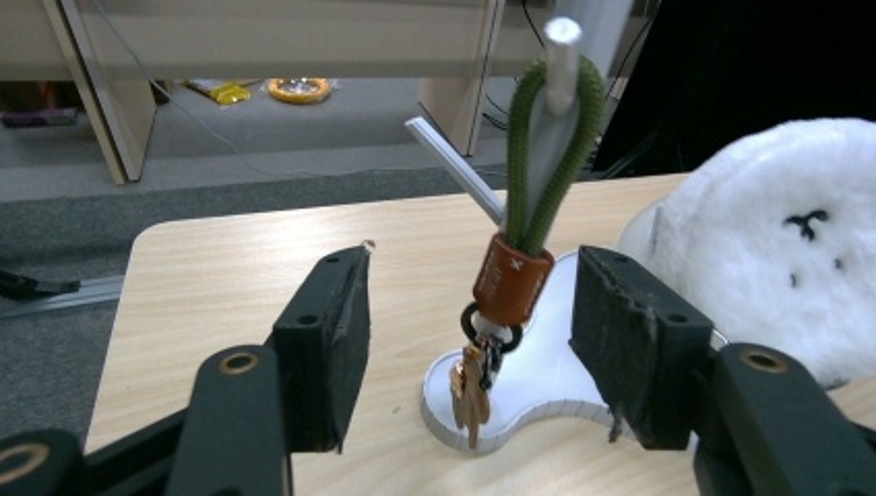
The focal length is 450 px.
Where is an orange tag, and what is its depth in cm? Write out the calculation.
Position in the image: (513, 277)
Endpoints: (479, 272), (537, 293)
Apparent size = sqrt((537 - 479)^2 + (293 - 272)^2) = 62 px
Actual size ≈ 2.1 cm
Distance = focal length * actual size / apparent size = 450 * 2.1 / 62 = 15.2 cm
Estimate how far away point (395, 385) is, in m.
0.27
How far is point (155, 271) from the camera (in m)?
0.32
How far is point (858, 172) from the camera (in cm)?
21.0
